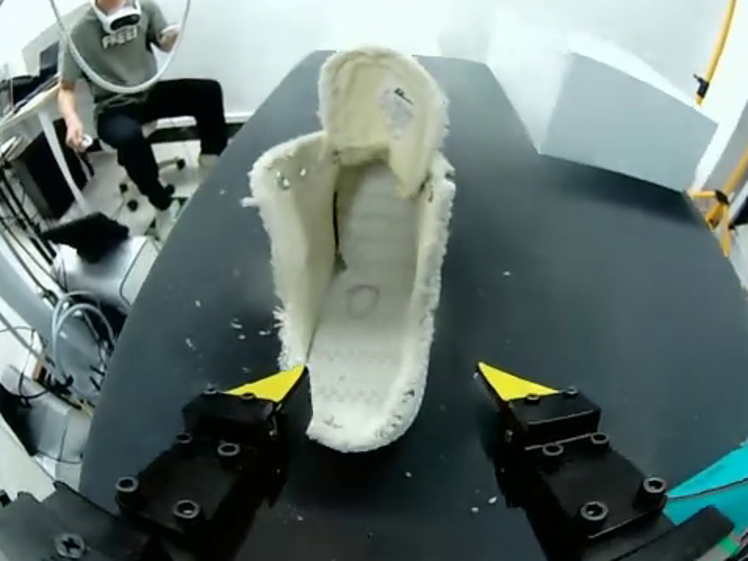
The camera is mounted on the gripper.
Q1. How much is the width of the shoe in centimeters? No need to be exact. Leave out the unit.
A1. 9

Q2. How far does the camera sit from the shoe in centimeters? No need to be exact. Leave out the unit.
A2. 24

